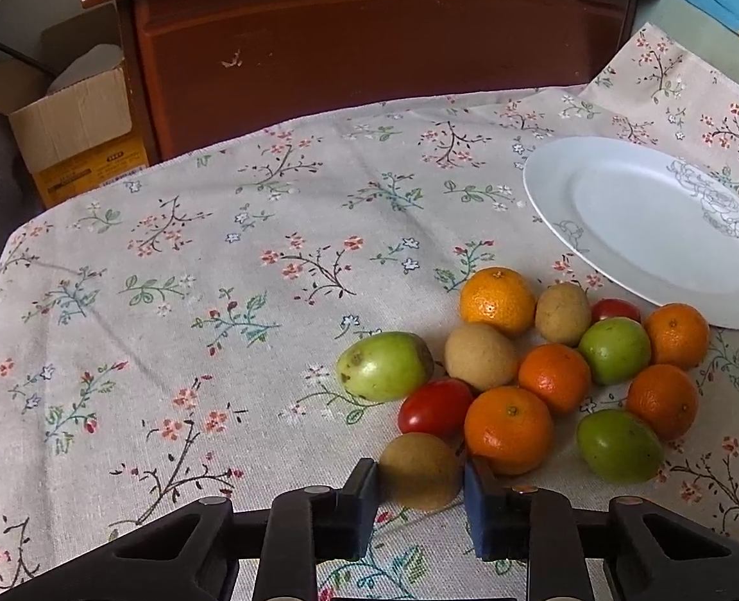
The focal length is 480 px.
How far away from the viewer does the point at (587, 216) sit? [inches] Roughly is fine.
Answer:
11 in.
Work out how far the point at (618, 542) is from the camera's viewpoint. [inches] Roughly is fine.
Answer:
3 in.
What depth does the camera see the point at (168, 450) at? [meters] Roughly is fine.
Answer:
0.18 m.
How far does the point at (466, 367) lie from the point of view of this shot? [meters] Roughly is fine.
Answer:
0.18 m.
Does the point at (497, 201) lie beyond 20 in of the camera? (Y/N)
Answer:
N.
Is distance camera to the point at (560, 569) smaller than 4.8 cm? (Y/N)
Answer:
N.
